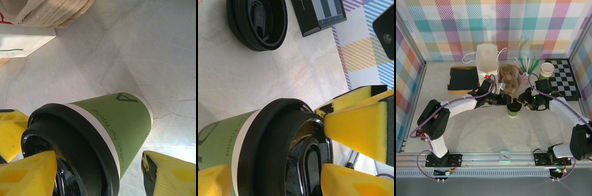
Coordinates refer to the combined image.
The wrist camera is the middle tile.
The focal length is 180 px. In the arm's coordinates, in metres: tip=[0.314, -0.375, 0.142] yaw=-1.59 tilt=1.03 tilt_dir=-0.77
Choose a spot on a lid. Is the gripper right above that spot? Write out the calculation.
Lid: at (276, 155)
Where the gripper would land: (199, 163)
Gap right in the image ~ -0.005 m (as if seen from straight overhead; perspective puts the point's pixel right of the landing spot)
Gap up in the image ~ 0.010 m
Image right, in the arm's axes = (cos(yaw), sin(yaw)) = (cos(-1.59), sin(-1.59)) = (-0.019, -1.000)
Image up, in the arm's axes = (-sin(yaw), cos(yaw)) = (1.000, -0.019)
Move = gap right * image right + gap up * image up = -0.005 * (-0.019, -1.000) + 0.010 * (1.000, -0.019) = (0.010, 0.005) m
Goal = tip + move = (0.314, -0.375) + (0.010, 0.005) = (0.324, -0.370) m
Length of the move = sqrt(0.010**2 + 0.005**2) = 0.011 m
Lined up (within 0.02 m)? 0.011 < 0.02, so yes
